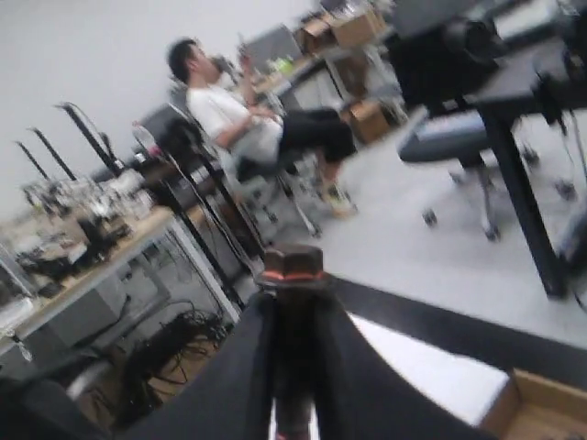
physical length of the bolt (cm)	1.5
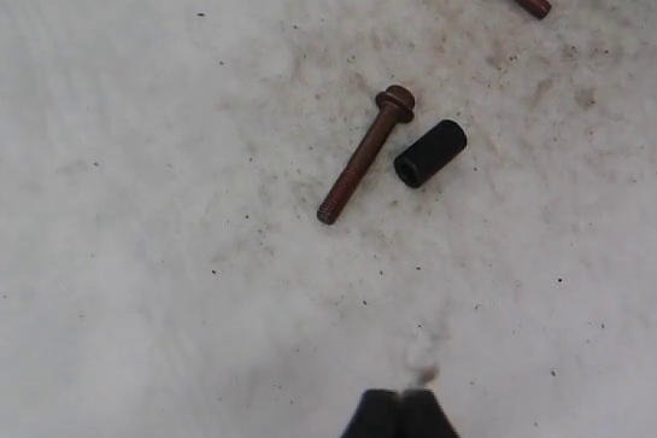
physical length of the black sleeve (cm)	3.8
